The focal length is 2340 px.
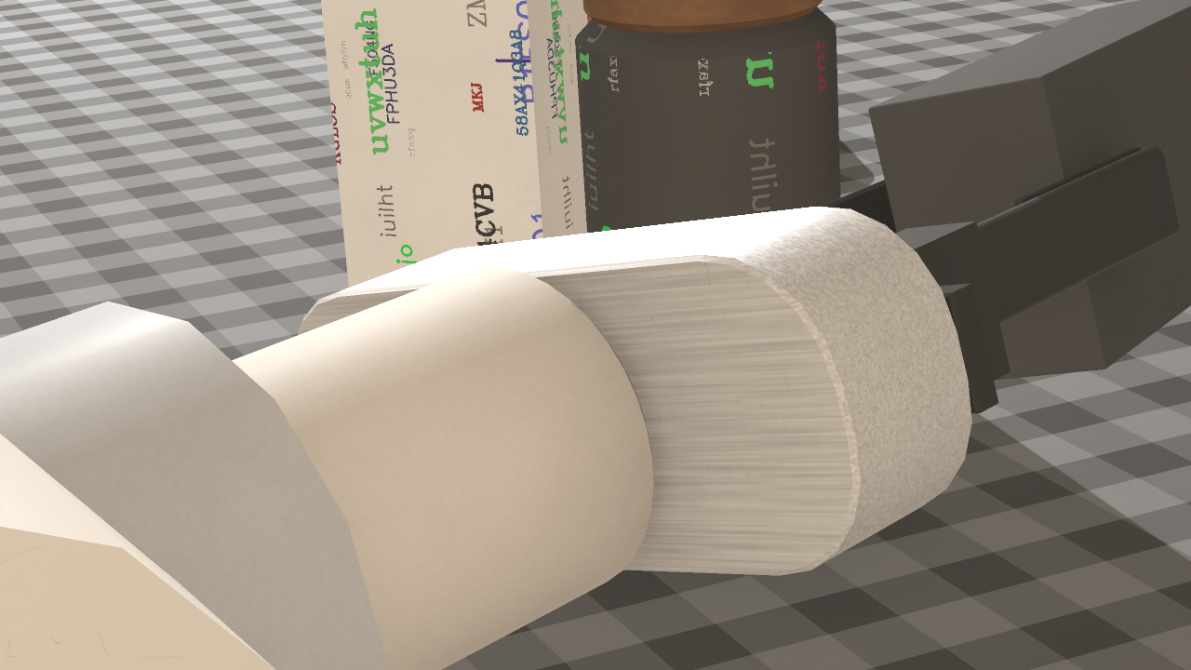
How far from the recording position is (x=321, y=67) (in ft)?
3.749

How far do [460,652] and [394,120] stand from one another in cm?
28.6

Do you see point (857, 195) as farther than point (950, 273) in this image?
Yes

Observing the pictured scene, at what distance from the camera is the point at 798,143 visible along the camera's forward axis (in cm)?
52.5

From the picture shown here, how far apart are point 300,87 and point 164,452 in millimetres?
821

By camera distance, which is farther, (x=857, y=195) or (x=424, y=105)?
(x=424, y=105)

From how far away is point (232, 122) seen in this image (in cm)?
103.9

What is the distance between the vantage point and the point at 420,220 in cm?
62.2

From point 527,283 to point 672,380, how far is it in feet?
0.093

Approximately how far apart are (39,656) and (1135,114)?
291 millimetres

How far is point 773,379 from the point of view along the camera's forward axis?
1.131 ft

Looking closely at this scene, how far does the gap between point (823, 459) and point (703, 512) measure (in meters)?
0.029

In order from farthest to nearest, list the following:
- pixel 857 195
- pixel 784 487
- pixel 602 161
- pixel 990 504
pixel 990 504 → pixel 602 161 → pixel 857 195 → pixel 784 487

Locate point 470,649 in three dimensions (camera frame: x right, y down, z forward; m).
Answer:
(-0.019, 0.047, 0.353)

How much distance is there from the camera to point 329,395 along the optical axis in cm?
33.4

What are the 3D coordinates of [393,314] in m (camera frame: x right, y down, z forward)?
(-0.031, -0.003, 0.357)

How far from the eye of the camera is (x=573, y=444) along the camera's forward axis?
0.352 meters

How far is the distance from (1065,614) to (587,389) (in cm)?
20.0

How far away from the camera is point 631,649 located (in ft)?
1.688

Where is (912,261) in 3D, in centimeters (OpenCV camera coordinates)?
(4.8, -1.1, 35.4)

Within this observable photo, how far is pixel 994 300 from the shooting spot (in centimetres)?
39.4

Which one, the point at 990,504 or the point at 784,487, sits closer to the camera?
the point at 784,487

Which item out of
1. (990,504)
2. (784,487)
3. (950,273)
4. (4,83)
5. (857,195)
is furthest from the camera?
(4,83)
